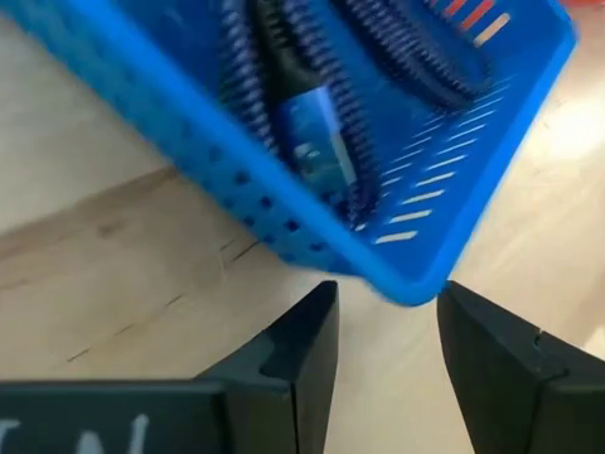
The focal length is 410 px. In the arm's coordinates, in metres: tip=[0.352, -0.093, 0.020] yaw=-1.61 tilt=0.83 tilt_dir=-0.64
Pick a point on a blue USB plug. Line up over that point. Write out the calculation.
Blue USB plug: at (314, 133)
Going straight down, the gripper lands at: (348, 310)
Offset right in the picture ~ -0.030 m
Offset up in the picture ~ 0.035 m
Picture right, in the arm's axes = (cos(yaw), sin(yaw)) = (cos(-1.61), sin(-1.61)) = (-0.039, -0.999)
Picture up, in the arm's axes = (-sin(yaw), cos(yaw)) = (0.999, -0.039)
Move = offset right * picture right + offset up * picture up = -0.030 * (-0.039, -0.999) + 0.035 * (0.999, -0.039) = (0.036, 0.029) m
New position = tip + move = (0.352, -0.093) + (0.036, 0.029) = (0.388, -0.064) m
Length of the move = sqrt(0.036**2 + 0.029**2) = 0.046 m
Already lined up (within 0.02 m)? 0.046 >= 0.02, so no
